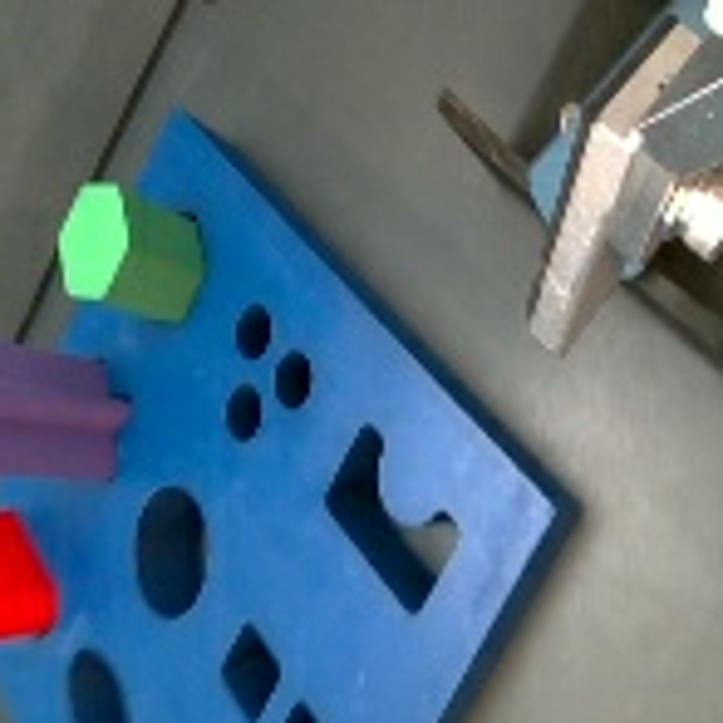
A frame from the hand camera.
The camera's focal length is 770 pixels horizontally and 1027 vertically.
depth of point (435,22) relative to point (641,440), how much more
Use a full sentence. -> The range offset of point (435,22) beyond point (641,440) is 0.056 m.
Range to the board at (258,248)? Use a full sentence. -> From the viewpoint of this photo, the board at (258,248) is 0.339 m away.
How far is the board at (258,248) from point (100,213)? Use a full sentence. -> The Euclidean distance from the board at (258,248) to point (100,213) measures 0.068 m.
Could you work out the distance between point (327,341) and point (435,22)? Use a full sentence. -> The distance separating point (327,341) and point (435,22) is roughly 0.135 m.
